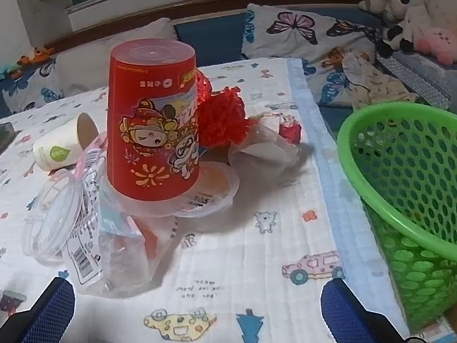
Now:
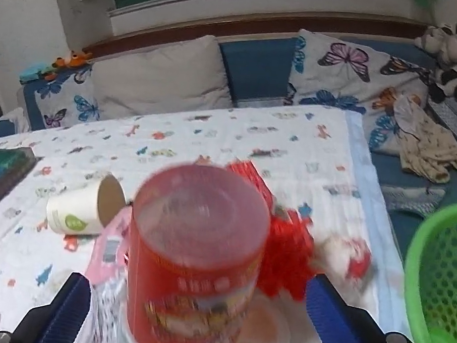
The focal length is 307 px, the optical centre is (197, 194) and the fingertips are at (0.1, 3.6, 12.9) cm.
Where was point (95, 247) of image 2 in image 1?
[77, 165]
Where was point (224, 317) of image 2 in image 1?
[175, 124]
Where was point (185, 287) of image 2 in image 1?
[144, 86]
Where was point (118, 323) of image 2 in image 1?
[100, 188]
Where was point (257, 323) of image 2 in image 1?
[211, 178]
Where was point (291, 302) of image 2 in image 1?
[234, 149]
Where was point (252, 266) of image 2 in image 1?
[189, 78]
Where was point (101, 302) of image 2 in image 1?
[85, 185]
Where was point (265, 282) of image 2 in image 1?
[209, 129]
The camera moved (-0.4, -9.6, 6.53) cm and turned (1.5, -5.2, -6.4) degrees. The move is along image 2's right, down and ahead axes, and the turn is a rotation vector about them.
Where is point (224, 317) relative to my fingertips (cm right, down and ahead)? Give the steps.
Match in image 1: (175, 124)
Lens distortion: small
Without the rotation = (175, 124) rotated by (-1.5, 5.2, 6.4) degrees = (210, 132)
Shift in y = 132 − 317 = -185 px
Pixels from centre = 132 − 194 = -62 px
Depth = (focal length × move down − pixels from centre × move ahead) / shift = (307 × (-9.6) − (-62) × 6.53) / (-185) = (-2947.2 − (-404.86)) / (-185) = -2542.34 / (-185) = 13.7 cm
Right of the camera ≈ 1.3 cm
Down from the camera ≈ 5.9 cm
Offset = (right, down, depth) − fingertips = (1.3, 5.9, 13.7) − (0.1, 3.6, 12.9) = (1.2, 2.3, 0.8) cm
Between the fingers? no
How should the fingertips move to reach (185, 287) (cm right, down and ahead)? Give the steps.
Match in image 1: (144, 86)
Lens distortion: small
Without the rotation = (144, 86) rotated by (-1.5, 5.2, 6.4) degrees = (184, 92)
Shift in y = 92 − 287 = -195 px
Pixels from centre = 92 − 194 = -102 px
Depth = (focal length × move down − pixels from centre × move ahead) / shift = (307 × (-9.6) − (-102) × 6.53) / (-195) = (-2947.2 − (-666.06)) / (-195) = -2281.14 / (-195) = 11.7 cm
Right of the camera ≈ -0.5 cm
Down from the camera ≈ 3.7 cm
Offset = (right, down, depth) − fingertips = (-0.5, 3.7, 11.7) − (0.1, 3.6, 12.9) = (-0.6, 0.1, -1.2) cm
Between the fingers? yes
